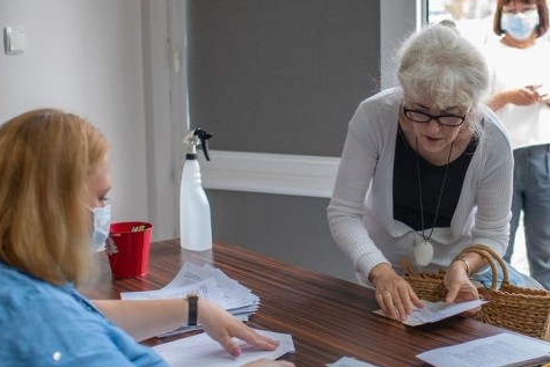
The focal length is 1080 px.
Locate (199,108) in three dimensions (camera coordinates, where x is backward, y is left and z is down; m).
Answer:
(-4.03, 0.28, -0.28)

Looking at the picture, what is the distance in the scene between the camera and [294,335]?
6.91 ft

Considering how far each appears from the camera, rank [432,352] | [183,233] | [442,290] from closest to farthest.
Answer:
[432,352]
[442,290]
[183,233]

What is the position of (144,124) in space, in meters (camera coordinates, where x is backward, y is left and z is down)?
(-4.03, 0.48, -0.22)

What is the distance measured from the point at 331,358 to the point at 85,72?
2.03m

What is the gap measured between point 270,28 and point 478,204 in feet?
4.69

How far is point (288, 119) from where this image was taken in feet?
12.6

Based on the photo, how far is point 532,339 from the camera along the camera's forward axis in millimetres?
2025

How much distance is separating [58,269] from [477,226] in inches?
56.3

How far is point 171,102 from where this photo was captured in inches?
158

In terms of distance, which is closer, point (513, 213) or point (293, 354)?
point (293, 354)

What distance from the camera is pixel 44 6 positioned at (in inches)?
139

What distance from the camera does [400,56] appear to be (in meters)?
2.55

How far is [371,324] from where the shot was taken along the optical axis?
2169 millimetres

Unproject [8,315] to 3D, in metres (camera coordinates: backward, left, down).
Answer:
(-1.39, 0.34, 0.17)

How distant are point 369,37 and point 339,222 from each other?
3.73ft

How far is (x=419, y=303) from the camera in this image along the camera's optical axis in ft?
7.38

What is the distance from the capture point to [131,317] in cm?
203

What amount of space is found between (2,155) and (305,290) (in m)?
1.10

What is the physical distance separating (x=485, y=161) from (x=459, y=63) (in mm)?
287

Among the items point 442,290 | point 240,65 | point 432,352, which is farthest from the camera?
point 240,65

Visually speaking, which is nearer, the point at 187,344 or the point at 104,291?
the point at 187,344

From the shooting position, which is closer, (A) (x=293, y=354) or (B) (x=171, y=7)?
(A) (x=293, y=354)
